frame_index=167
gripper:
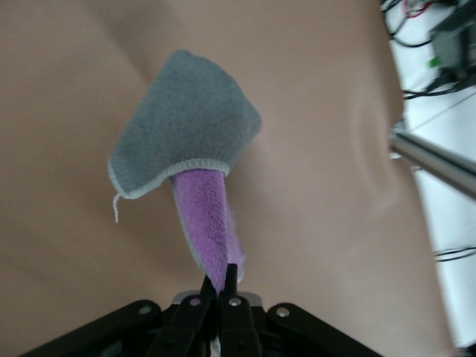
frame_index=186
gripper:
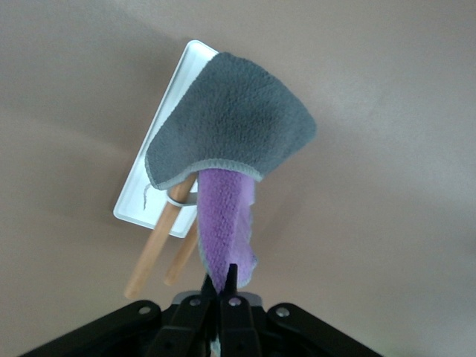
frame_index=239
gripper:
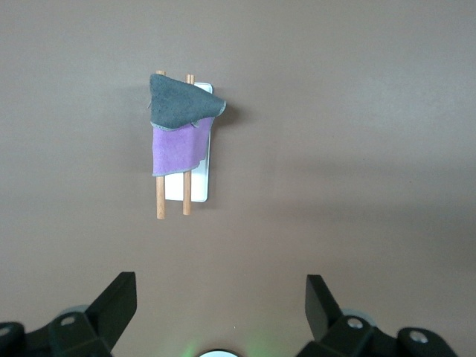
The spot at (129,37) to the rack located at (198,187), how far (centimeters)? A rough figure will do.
Around 32cm
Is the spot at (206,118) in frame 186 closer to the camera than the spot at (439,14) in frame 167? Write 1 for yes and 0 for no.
1
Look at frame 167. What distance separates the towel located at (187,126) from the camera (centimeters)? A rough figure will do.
Around 14cm
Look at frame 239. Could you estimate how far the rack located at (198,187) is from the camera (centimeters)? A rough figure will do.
Around 60cm
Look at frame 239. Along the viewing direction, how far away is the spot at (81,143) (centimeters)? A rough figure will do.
Around 60cm
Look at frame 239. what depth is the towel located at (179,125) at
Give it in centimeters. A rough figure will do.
Around 46cm
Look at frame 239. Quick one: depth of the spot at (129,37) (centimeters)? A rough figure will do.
Around 56cm
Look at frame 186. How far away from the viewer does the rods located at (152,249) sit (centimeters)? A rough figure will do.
Around 27cm
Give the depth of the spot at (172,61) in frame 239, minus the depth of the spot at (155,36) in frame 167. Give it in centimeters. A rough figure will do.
14cm
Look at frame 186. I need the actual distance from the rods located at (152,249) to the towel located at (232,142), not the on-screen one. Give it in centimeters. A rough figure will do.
Around 17cm
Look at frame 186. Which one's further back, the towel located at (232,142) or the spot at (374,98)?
The spot at (374,98)
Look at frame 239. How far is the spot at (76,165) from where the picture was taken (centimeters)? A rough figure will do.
Around 61cm
